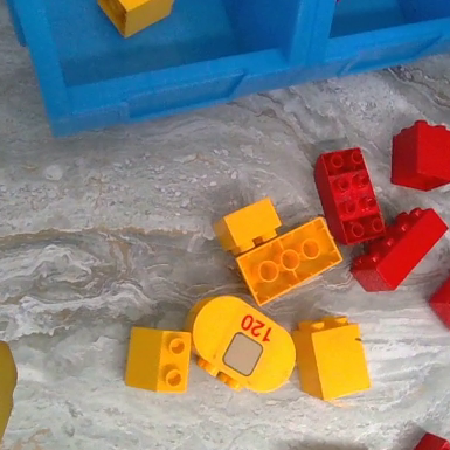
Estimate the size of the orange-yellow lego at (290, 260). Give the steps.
Real size ≈ 6.2 cm
Edges: (247, 282), (332, 240)
Size in the image = √((332 - 247)² + (282 - 240)²) = 95 px
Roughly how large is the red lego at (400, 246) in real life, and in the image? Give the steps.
Real size ≈ 7.0 cm
Edges: (362, 286), (435, 212)
Size in the image = √((435 - 362)² + (286 - 212)²) = 104 px
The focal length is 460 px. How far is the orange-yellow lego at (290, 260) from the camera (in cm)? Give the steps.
Distance from the camera = focal length · real size / size in the image = 460 · 6.2 / 95 = 30.0 cm
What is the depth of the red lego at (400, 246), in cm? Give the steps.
Distance from the camera = focal length · real size / size in the image = 460 · 7.0 / 104 = 31.0 cm
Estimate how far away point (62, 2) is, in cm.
30.2
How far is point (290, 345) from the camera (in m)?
0.261
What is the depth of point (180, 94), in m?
0.265
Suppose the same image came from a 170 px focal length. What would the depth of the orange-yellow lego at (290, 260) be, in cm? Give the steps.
Distance from the camera = focal length · real size / size in the image = 170 · 6.2 / 95 = 11.1 cm
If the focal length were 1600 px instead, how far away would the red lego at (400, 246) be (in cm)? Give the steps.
Distance from the camera = focal length · real size / size in the image = 1600 · 7.0 / 104 = 107.7 cm
